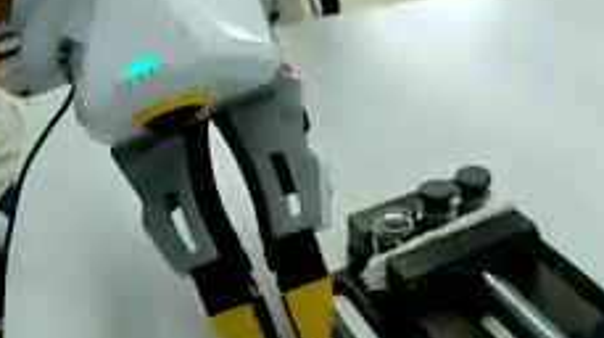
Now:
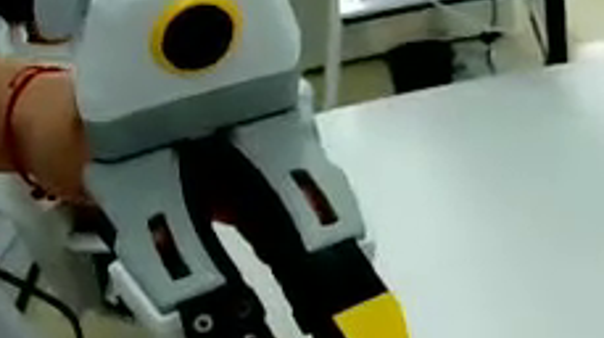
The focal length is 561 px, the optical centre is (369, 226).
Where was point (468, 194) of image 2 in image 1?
hidden
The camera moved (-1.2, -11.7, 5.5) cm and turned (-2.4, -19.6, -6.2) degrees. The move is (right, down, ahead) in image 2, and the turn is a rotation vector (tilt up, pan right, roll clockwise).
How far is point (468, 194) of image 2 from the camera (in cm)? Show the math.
In image 1: hidden, so can't triangulate
Depth ≈ 48.2 cm
